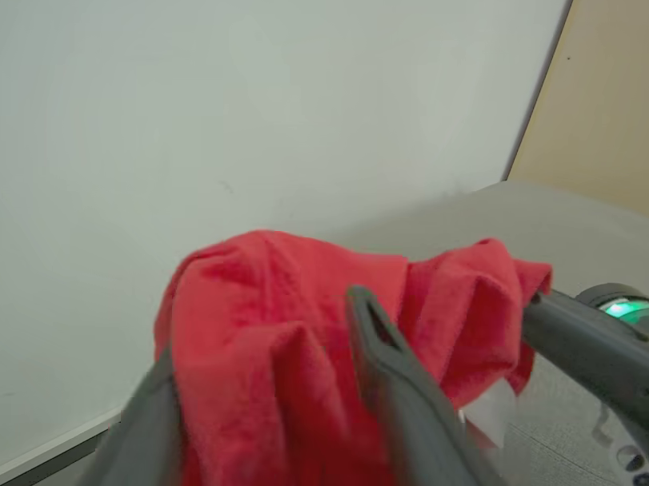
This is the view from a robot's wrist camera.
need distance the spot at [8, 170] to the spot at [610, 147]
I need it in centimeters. approximately 173.7 cm
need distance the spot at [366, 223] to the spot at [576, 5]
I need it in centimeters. approximately 115.0 cm
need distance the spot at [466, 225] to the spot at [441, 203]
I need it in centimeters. approximately 55.4 cm
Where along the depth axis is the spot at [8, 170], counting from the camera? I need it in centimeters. approximately 38.5 cm
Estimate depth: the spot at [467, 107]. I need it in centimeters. approximately 121.4 cm
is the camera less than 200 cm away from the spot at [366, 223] yes
